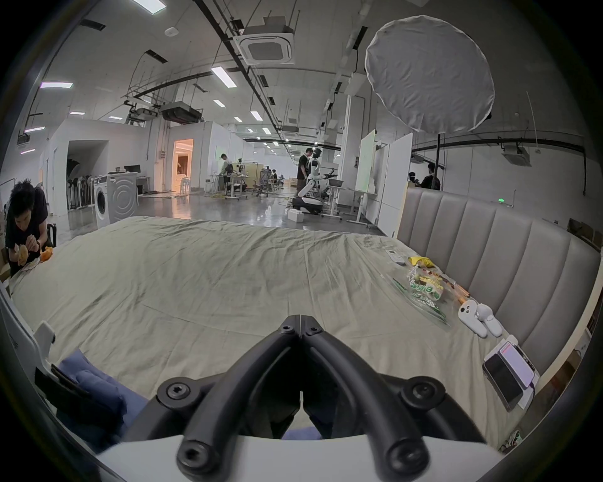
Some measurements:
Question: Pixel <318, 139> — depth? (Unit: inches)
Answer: 271.7in.

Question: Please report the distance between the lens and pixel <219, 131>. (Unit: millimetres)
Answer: 6080mm.

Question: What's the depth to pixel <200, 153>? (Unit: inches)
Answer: 229.3in.

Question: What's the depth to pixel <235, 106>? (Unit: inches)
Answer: 228.5in.

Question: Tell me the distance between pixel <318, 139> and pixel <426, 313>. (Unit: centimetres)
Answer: 798.5cm.

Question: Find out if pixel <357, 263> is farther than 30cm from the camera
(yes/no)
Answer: Yes.

